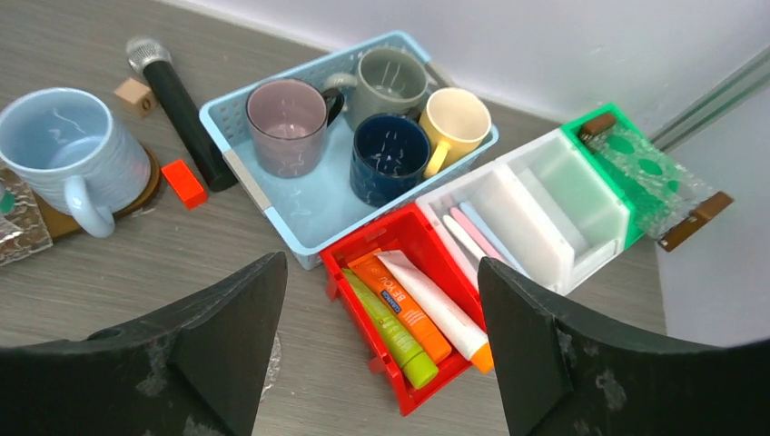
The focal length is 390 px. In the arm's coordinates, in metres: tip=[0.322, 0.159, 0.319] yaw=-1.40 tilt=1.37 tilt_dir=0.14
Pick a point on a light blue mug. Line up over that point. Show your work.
Light blue mug: pixel (71, 150)
Where the gripper would land: (333, 367)
Offset right in the image ≈ -0.295 m
Offset up in the image ≈ 0.200 m
Image right, in the arm's axes = (cos(yaw), sin(yaw)) = (cos(-1.40), sin(-1.40)) = (0.170, -0.985)
Image up, in the arm's axes = (-sin(yaw), cos(yaw)) = (0.985, 0.170)
Move = offset right × image right + offset up × image up = -0.295 × (0.170, -0.985) + 0.200 × (0.985, 0.170) = (0.147, 0.325) m
Goal = tip + move = (0.322, 0.159) + (0.147, 0.325) = (0.469, 0.484) m
Length of the move = √(0.147² + 0.325²) = 0.357 m
Lined up before moving (within 0.02 m)? 0.357 ≥ 0.02, so no
